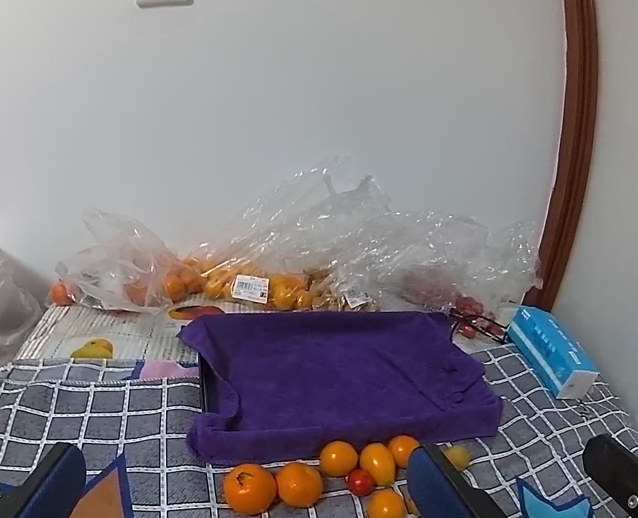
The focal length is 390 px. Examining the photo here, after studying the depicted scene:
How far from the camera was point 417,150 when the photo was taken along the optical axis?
0.657 metres

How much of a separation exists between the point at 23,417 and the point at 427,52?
789mm

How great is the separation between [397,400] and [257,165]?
1.353 ft

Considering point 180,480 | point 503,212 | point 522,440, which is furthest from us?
point 503,212

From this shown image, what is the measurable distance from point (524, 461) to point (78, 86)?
2.644 ft

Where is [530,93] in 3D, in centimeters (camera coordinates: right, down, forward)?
(44.2, -35.7, 65.4)

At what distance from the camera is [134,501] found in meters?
0.239

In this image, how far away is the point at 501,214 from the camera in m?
0.739

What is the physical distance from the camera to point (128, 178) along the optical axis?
1.864ft

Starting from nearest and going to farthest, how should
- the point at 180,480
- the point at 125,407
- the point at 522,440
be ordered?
the point at 180,480 < the point at 125,407 < the point at 522,440

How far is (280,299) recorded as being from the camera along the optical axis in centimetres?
56.3

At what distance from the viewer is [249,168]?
0.610m

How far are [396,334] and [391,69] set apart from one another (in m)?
0.435

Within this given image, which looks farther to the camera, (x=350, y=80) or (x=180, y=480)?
(x=350, y=80)

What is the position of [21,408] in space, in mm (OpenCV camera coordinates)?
(-306, 144, 289)

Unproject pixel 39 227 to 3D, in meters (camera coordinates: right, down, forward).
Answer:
(-0.484, -0.080, 0.553)

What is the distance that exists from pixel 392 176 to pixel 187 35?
0.411 metres

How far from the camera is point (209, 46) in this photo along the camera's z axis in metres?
0.526

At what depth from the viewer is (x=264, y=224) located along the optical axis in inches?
22.97

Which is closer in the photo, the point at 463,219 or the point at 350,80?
the point at 463,219

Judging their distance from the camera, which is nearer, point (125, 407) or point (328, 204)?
point (125, 407)

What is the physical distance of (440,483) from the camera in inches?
3.39

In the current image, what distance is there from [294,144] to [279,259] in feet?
0.626
